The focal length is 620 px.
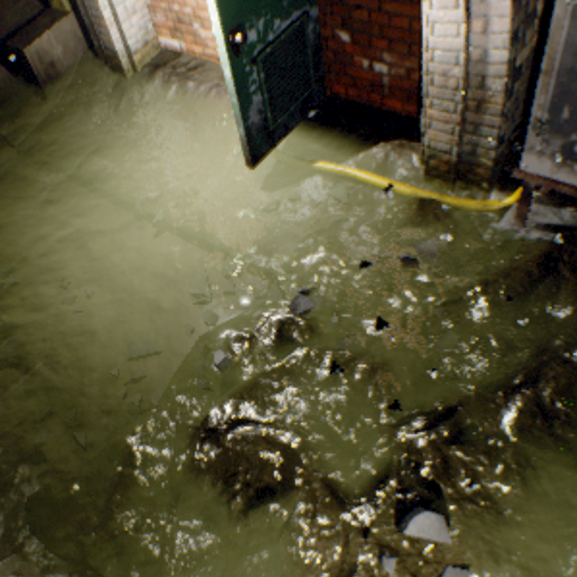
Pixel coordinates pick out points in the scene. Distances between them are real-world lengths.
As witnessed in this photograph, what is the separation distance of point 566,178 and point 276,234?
207cm

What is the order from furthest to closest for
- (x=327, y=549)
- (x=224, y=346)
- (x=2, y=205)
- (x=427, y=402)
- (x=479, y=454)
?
(x=2, y=205) → (x=224, y=346) → (x=427, y=402) → (x=479, y=454) → (x=327, y=549)

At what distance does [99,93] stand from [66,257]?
2052 millimetres

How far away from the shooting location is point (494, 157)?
4426 millimetres

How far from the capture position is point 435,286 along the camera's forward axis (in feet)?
14.4

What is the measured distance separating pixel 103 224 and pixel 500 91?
3457 mm

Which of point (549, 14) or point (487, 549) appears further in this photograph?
point (549, 14)

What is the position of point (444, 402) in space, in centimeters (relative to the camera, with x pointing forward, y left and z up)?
(375, -88, -68)

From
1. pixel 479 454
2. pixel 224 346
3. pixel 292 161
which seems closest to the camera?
pixel 479 454

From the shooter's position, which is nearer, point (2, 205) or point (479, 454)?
point (479, 454)

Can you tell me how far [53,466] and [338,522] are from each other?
2050 mm

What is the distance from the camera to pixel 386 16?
4.69 metres

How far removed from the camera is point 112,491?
362 cm

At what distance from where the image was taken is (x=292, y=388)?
3.90 m

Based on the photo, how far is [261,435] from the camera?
359 centimetres

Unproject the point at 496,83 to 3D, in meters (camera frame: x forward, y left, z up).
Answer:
(4.03, -1.19, 1.19)

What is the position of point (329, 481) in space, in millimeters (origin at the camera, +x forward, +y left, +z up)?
(3483, -206, -1098)

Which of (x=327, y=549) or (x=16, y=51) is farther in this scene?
(x=16, y=51)

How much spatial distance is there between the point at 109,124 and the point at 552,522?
524 cm

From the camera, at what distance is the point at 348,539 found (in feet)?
10.3

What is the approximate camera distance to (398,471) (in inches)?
136

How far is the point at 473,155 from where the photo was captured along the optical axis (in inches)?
177

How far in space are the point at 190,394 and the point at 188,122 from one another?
2.93 meters
